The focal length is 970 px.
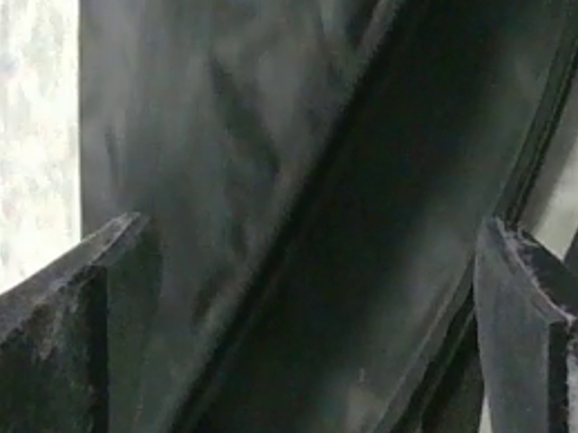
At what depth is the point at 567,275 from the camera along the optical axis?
0.375 feet

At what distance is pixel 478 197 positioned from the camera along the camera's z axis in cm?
24.0

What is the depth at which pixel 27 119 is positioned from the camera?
0.511m

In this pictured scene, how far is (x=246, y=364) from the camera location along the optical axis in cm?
29.7

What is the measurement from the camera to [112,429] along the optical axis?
0.130 m

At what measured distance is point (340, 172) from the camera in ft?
0.850

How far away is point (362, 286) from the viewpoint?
26.9 cm

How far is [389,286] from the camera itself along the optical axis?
10.39 inches

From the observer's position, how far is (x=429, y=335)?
0.853ft

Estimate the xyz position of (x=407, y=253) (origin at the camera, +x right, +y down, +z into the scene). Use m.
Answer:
(0.032, 0.009, 0.258)
